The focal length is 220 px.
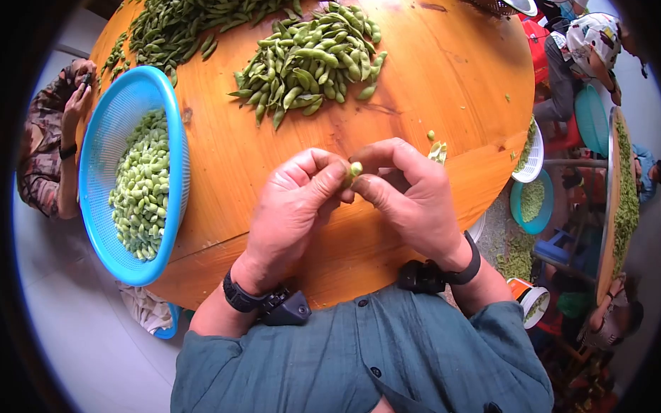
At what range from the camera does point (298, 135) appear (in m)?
0.252

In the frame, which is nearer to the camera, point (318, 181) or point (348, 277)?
point (318, 181)

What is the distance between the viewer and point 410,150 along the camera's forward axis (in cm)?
16.9

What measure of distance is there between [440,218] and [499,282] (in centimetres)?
16.5

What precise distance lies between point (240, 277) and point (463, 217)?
0.938ft

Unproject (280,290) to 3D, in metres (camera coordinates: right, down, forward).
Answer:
(-0.056, 0.091, 0.223)

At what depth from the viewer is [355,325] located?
212mm

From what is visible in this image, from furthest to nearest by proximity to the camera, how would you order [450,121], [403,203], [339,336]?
[450,121] → [339,336] → [403,203]

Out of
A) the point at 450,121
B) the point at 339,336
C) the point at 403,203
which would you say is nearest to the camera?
the point at 403,203

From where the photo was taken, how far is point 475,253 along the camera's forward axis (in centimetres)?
19.7

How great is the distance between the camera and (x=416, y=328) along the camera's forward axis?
18.3cm

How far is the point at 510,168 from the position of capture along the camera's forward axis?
254mm

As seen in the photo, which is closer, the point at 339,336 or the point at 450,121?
the point at 339,336

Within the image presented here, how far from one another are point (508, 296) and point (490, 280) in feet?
0.248

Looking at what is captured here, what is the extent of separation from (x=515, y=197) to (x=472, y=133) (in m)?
1.099

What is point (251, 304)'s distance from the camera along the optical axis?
0.196 meters

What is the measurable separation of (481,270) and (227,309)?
0.958ft

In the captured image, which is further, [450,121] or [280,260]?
[450,121]

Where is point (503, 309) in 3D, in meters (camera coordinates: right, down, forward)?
(0.219, 0.133, 0.191)

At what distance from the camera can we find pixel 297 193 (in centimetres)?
18.2

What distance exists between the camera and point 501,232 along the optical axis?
1.058 meters

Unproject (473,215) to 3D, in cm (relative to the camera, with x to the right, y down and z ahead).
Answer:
(20.5, 1.3, 26.5)

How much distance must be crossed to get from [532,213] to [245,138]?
1.661m
